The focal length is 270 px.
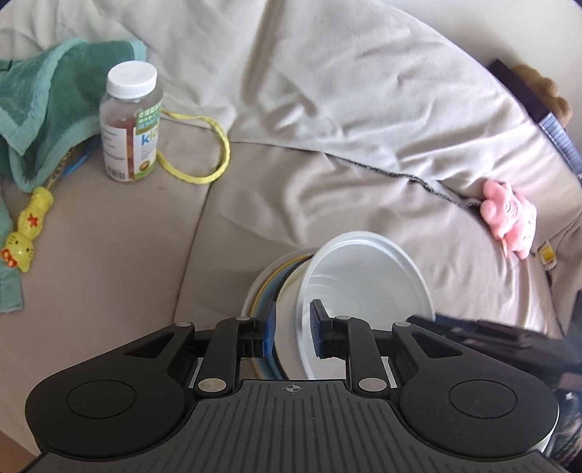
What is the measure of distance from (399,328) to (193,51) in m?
0.481

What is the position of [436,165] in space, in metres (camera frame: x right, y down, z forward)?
(0.301, -0.158, 0.497)

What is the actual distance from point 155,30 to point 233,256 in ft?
1.318

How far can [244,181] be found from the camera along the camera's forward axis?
15.98 inches

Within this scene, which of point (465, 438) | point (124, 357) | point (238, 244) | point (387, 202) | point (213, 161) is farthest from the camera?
point (387, 202)

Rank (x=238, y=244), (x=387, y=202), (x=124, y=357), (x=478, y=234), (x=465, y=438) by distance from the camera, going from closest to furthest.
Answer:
1. (x=465, y=438)
2. (x=124, y=357)
3. (x=238, y=244)
4. (x=387, y=202)
5. (x=478, y=234)

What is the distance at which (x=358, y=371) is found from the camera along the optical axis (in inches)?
2.54

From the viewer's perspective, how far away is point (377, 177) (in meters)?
0.477

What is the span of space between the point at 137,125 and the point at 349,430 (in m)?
0.328

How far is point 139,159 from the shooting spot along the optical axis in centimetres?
30.4

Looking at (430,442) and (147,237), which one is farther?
(147,237)

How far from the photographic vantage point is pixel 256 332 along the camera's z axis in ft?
0.323

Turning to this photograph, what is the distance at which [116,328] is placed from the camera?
0.249 m

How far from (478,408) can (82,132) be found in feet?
1.397

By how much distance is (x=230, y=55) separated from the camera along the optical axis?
0.369m

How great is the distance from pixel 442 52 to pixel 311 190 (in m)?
0.339

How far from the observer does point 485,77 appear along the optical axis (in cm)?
34.5

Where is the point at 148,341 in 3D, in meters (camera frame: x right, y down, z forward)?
(-0.048, 0.034, 0.078)

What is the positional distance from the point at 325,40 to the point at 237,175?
262 mm

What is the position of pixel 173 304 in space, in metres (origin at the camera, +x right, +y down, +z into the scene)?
(-0.139, 0.076, 0.293)

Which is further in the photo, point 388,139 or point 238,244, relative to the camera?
point 388,139

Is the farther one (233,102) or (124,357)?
(233,102)

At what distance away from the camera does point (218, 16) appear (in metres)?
0.304
